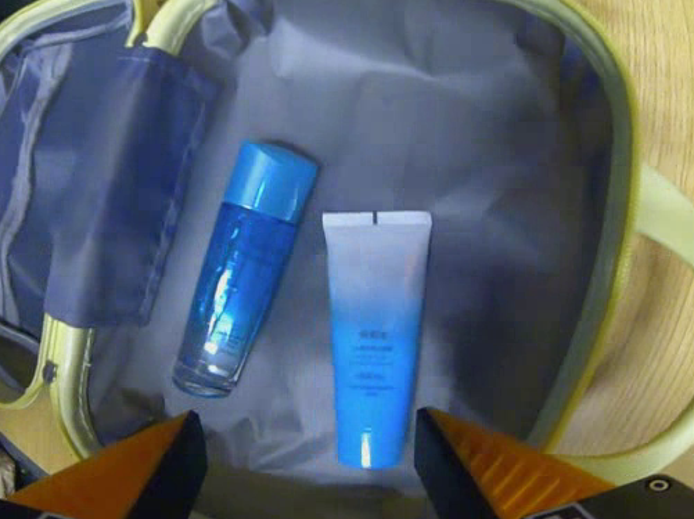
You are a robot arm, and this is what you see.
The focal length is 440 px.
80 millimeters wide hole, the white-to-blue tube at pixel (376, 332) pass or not Yep.
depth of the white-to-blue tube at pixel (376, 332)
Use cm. Somewhere near 19.1 centimeters.
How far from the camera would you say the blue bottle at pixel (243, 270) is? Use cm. That's 21.5 centimeters.
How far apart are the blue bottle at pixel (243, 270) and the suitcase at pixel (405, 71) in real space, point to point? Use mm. ~144 millimeters
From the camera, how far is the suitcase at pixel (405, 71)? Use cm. Somewhere near 21.4 centimeters.
